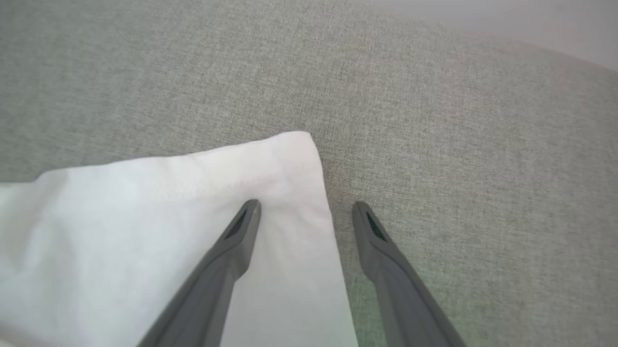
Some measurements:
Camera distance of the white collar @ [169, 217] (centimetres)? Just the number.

11.3

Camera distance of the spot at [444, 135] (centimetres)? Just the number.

13.6

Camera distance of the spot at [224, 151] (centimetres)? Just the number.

12.2

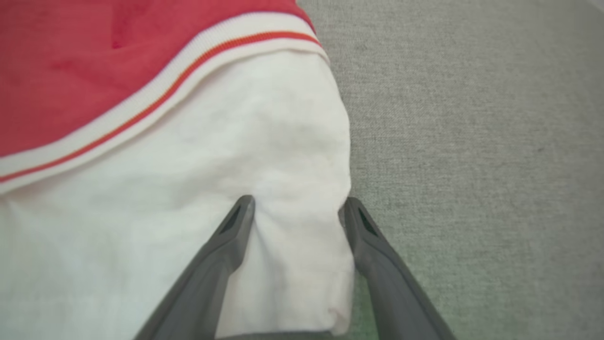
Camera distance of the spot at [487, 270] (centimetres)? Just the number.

9.2

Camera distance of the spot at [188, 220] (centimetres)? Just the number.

9.6

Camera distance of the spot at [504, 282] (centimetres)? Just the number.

9.0

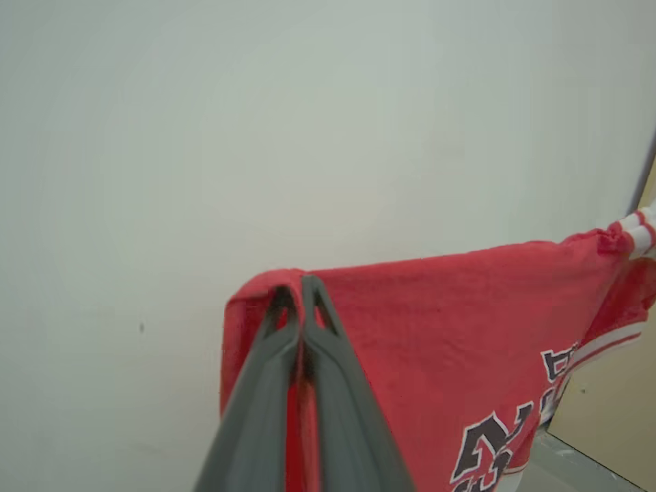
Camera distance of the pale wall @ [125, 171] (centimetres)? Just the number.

26.6

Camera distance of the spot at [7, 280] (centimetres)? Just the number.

24.1

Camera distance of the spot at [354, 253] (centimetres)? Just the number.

42.9

